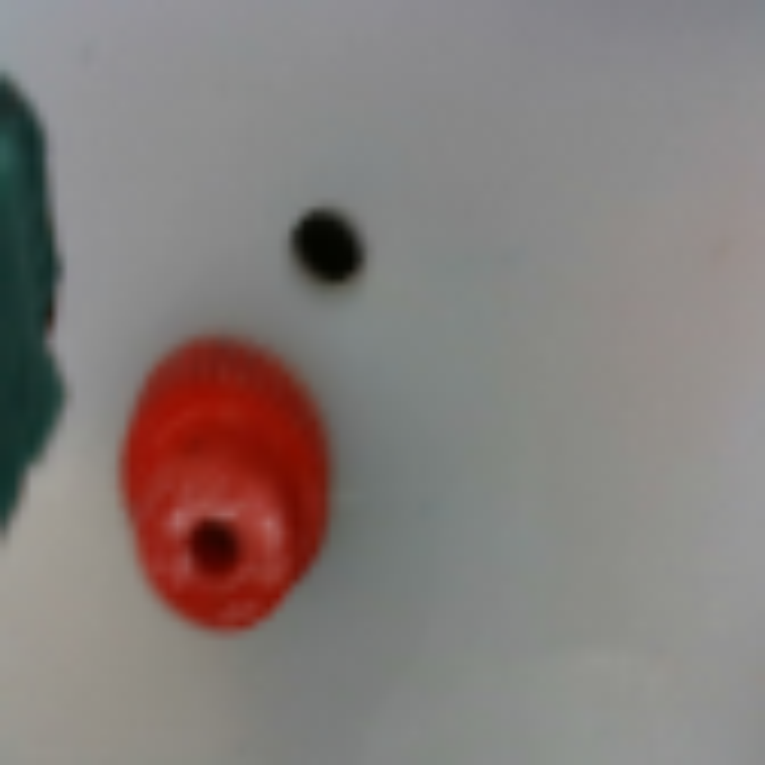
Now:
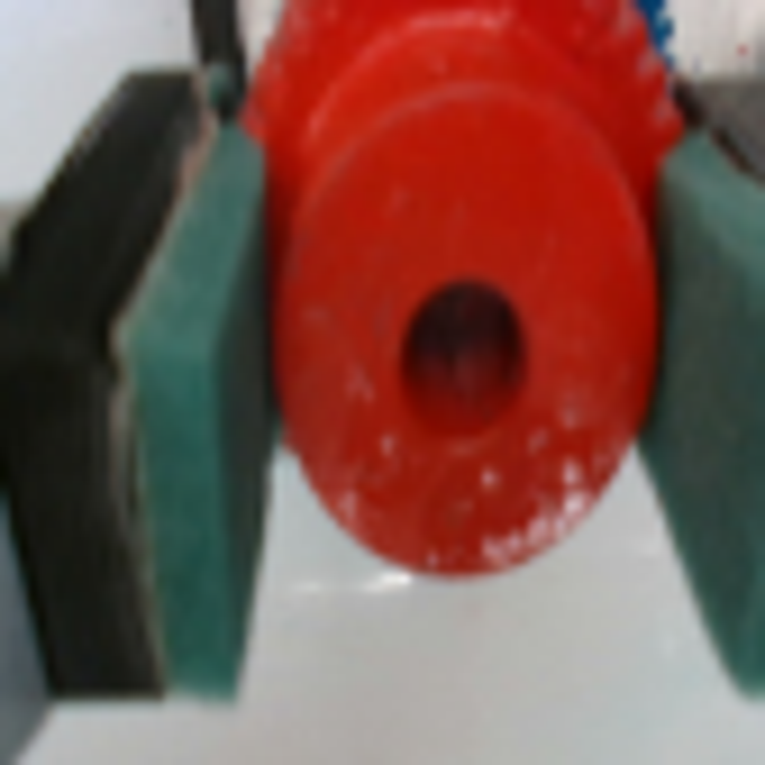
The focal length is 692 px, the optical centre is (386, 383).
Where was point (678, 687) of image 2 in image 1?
out of view
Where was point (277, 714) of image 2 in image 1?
out of view
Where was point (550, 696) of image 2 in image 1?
out of view
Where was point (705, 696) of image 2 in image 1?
out of view
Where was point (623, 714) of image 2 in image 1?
out of view
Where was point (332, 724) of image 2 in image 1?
out of view
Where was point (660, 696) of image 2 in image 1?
out of view
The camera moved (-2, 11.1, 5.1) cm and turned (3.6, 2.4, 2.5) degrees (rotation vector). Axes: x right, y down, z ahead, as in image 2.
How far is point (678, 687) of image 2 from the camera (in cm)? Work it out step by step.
Same point in image 1: out of view, so can't triangulate
Depth by eye ≈ 33.0 cm
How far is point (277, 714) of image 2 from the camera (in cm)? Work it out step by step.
Same point in image 1: out of view, so can't triangulate
Depth by eye ≈ 33.3 cm
